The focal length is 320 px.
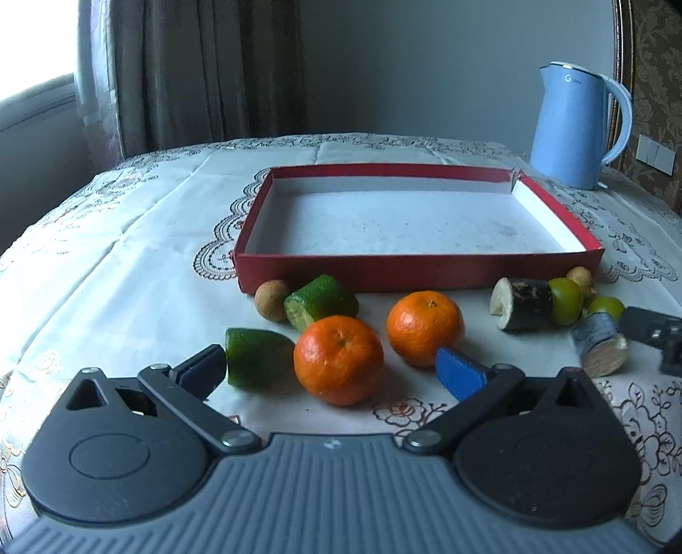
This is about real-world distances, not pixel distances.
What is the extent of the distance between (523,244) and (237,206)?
31.3cm

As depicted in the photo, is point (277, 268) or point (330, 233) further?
point (330, 233)

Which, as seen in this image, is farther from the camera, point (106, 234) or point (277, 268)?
point (106, 234)

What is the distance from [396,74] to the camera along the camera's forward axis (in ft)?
3.46

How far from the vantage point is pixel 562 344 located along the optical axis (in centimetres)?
17.3

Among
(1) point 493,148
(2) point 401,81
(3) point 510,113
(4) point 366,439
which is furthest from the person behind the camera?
(2) point 401,81

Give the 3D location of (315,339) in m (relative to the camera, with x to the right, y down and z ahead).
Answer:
(-0.009, 0.032, 0.146)

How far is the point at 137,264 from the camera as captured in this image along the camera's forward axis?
0.846ft

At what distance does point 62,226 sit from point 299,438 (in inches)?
19.64

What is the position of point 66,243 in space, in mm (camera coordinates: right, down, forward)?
(-339, -35, 298)

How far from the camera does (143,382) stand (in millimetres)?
81

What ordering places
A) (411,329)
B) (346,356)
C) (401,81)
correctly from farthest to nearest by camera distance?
(401,81) → (411,329) → (346,356)

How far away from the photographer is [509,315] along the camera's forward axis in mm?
178

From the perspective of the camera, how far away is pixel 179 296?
0.726 feet

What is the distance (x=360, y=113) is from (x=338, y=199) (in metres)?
1.03

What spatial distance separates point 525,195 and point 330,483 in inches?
15.84

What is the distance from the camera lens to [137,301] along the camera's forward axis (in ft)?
0.71

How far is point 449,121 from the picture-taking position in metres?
1.09

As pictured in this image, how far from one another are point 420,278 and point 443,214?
0.458 feet

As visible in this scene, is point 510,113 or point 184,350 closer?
point 184,350

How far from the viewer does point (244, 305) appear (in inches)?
8.49

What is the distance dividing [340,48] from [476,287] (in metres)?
1.25

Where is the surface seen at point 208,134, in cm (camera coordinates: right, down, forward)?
(-38.3, -41.9, 85.6)
